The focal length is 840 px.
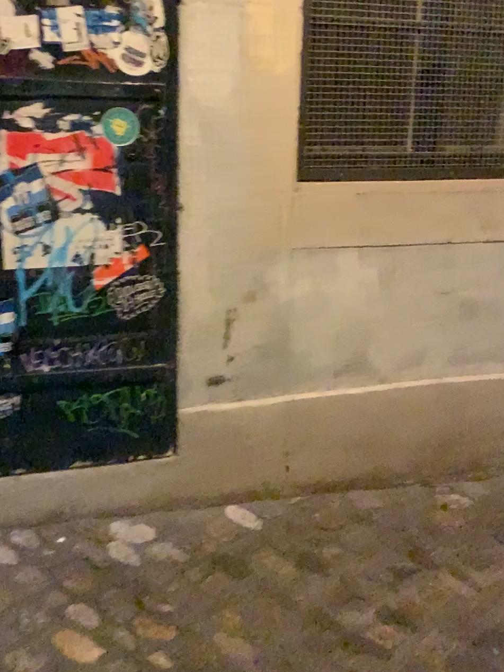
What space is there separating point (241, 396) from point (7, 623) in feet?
2.87

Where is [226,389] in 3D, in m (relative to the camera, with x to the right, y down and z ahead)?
(-0.07, 0.15, 2.40)

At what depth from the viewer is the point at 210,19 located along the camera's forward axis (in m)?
2.13

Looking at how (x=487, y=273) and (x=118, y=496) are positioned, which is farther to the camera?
(x=487, y=273)

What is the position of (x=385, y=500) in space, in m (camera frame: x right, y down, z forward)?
(0.39, 0.49, 2.54)

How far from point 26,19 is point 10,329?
76 centimetres

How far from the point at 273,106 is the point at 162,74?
0.31 m

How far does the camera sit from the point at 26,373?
219cm

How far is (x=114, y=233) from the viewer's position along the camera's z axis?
2.18m

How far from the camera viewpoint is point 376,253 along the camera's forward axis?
2469mm

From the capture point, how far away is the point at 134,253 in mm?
2209

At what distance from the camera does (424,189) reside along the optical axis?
8.12 feet

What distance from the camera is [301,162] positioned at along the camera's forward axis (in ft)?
7.87

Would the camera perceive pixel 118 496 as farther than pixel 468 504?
No

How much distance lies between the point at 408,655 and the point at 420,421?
885 mm

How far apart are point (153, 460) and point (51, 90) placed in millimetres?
1034

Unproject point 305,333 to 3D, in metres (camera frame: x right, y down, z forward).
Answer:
(0.15, -0.01, 2.44)

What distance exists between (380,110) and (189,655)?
160 cm

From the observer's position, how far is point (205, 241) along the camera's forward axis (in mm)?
2277

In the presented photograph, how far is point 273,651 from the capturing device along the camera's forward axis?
1.88m
